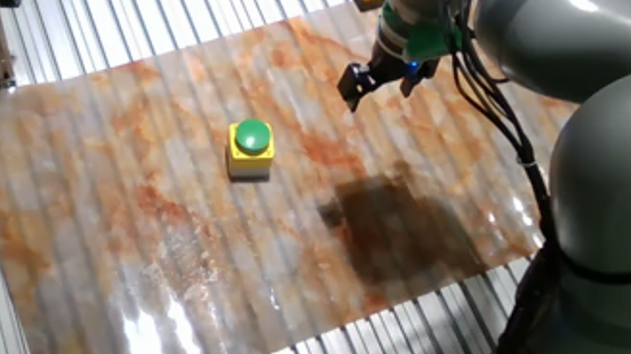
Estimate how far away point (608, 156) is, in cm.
71.0
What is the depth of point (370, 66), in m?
1.25
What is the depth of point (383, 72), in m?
1.25
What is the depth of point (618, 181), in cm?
70.7
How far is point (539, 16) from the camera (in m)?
0.83
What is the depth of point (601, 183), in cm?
71.7
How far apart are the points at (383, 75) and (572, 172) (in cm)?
54.6
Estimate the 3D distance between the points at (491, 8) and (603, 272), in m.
0.28
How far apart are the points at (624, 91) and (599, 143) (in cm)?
5.4
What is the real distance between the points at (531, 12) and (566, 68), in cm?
6.3
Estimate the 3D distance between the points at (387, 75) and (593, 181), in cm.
56.1
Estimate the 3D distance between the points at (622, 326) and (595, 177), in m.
0.20
